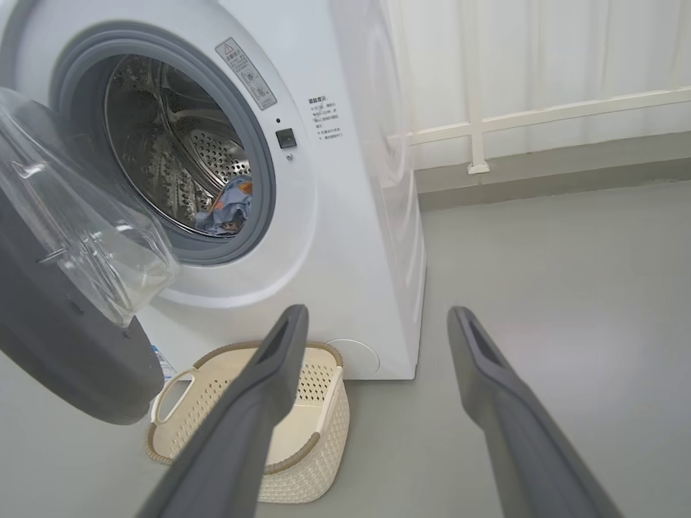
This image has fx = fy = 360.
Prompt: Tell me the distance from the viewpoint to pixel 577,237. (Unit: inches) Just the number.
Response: 36.4

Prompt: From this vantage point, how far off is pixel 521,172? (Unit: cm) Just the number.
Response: 121.6

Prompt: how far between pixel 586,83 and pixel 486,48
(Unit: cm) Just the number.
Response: 34.7

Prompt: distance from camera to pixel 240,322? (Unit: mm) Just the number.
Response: 644

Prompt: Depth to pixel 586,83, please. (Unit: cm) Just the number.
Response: 113.5

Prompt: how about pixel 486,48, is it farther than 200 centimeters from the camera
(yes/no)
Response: No.

